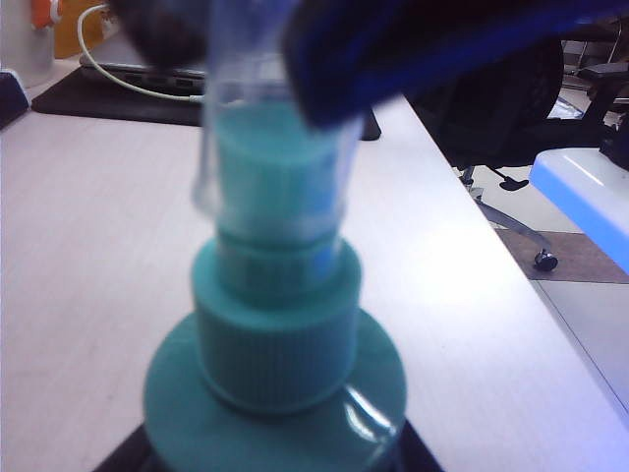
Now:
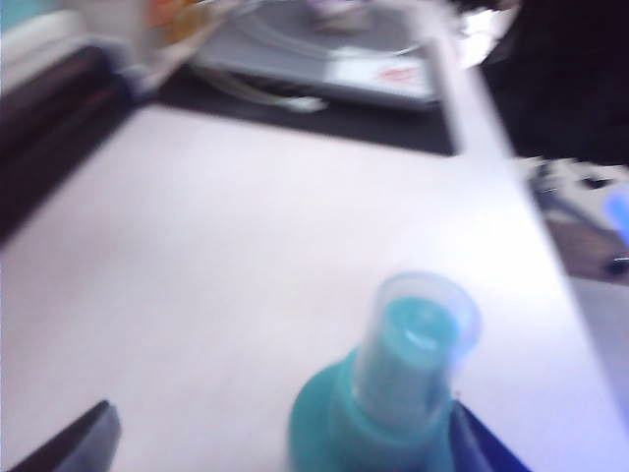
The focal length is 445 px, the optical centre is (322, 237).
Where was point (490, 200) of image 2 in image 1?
[414, 174]
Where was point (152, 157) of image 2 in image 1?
[28, 162]
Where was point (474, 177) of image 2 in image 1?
[395, 156]
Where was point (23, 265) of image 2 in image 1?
out of view
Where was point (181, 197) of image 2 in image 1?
[61, 198]
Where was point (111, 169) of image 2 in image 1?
out of view
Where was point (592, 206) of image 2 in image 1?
[517, 208]
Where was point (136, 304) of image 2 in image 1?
out of view
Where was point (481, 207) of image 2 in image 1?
[405, 182]
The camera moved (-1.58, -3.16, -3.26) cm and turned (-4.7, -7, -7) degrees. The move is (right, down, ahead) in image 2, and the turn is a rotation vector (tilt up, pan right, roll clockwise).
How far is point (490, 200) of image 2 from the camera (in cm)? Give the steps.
Match in image 1: (414, 174)
Lens distortion: small
Without the rotation = (414, 174) rotated by (4.7, 7, 7) degrees = (484, 149)
Disparity in y = 149 − 200 = -51 px
Pixels from centre = 149 − 237 = -88 px
Depth = (focal length × move down − pixels from centre × move ahead) ÷ disparity = (445 × (-3.16) − (-88) × (-3.26)) ÷ (-51) = (-1406.2 − 286.88) ÷ (-51) = -1693.08 ÷ (-51) = 33.2 cm
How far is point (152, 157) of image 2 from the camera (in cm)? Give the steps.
Match in image 1: (28, 162)
Lens distortion: small
Without the rotation = (28, 162) rotated by (4.7, 7, 7) degrees = (108, 100)
Disparity in y = 100 − 157 = -57 px
Pixels from centre = 100 − 237 = -137 px
Depth = (focal length × move down − pixels from centre × move ahead) ÷ disparity = (445 × (-3.16) − (-137) × (-3.26)) ÷ (-57) = (-1406.2 − 446.62) ÷ (-57) = -1852.82 ÷ (-57) = 32.5 cm
